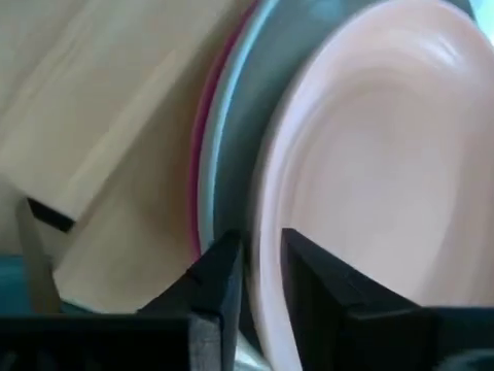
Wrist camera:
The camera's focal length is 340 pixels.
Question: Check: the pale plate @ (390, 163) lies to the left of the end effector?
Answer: nope

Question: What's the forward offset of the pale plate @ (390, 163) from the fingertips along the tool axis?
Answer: 5.9 centimetres

